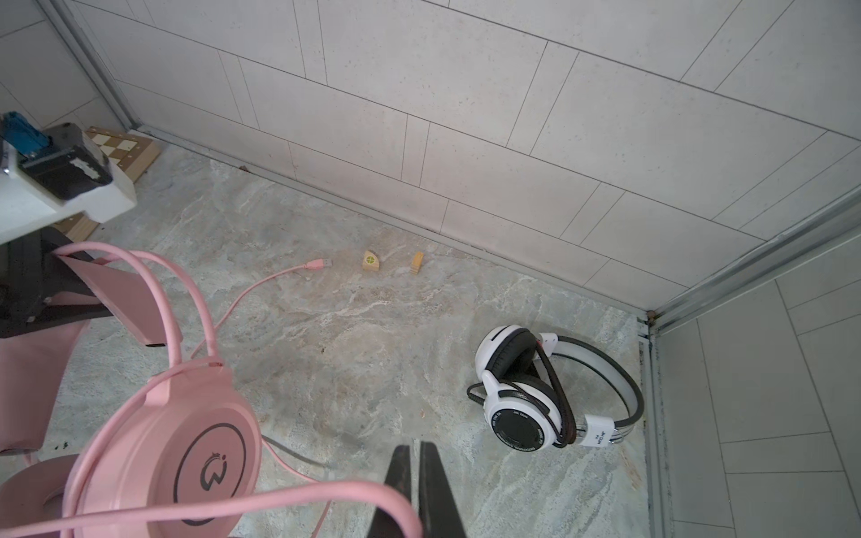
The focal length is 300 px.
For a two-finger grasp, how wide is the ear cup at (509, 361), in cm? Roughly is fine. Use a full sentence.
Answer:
The true width of the ear cup at (509, 361) is 8 cm.
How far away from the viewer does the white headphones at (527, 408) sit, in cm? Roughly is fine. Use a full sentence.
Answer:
The range from the camera to the white headphones at (527, 408) is 37 cm.
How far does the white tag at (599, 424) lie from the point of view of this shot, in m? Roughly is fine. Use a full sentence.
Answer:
From the viewpoint of this photo, the white tag at (599, 424) is 0.37 m away.
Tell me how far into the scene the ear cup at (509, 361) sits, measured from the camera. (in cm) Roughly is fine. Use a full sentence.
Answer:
Seen from the camera, the ear cup at (509, 361) lies at a depth of 40 cm.
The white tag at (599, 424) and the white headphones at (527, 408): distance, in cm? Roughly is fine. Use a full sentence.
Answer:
From the white tag at (599, 424) to the white headphones at (527, 408) it is 9 cm.
